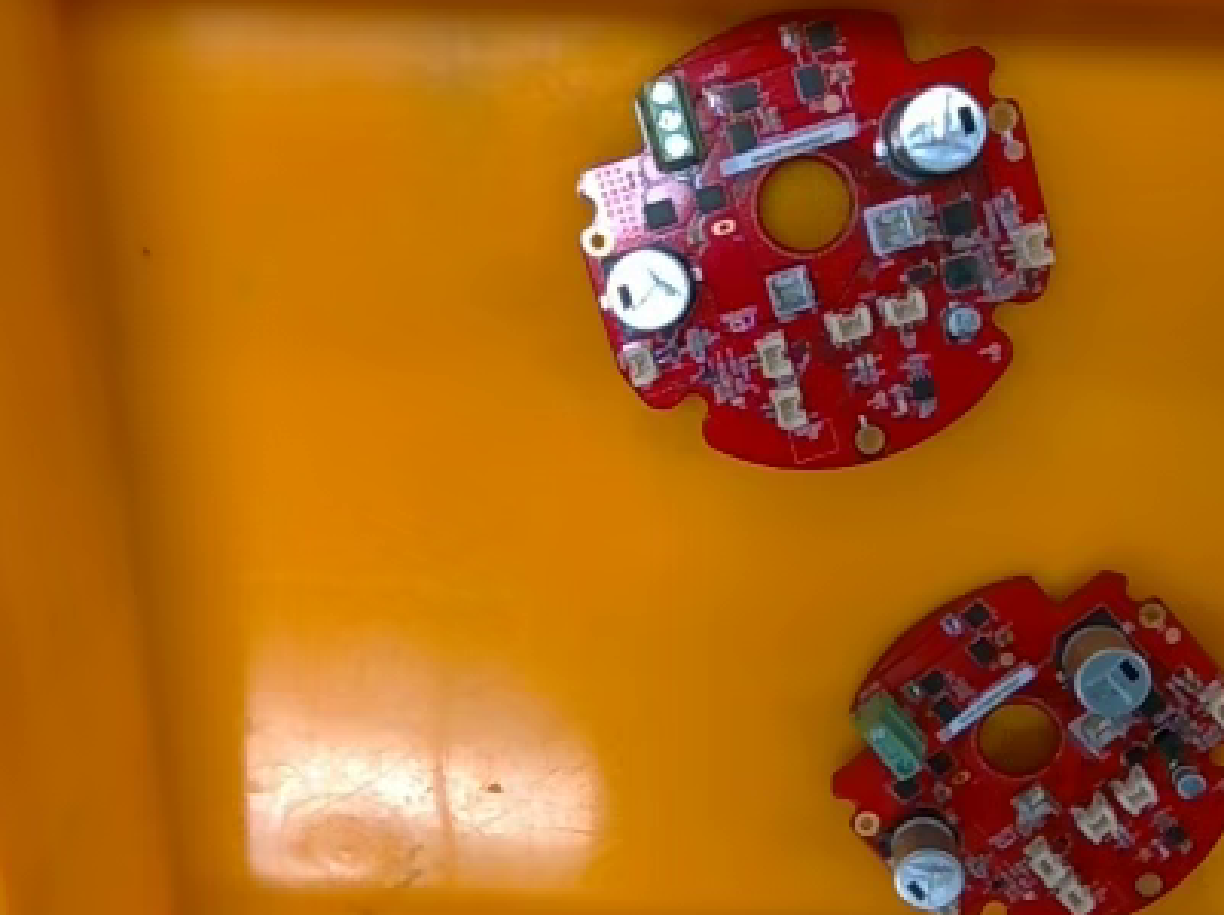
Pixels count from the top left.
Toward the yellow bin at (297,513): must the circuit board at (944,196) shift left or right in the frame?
Left
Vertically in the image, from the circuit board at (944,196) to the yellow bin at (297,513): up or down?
Down
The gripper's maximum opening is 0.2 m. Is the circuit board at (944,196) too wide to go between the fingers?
No
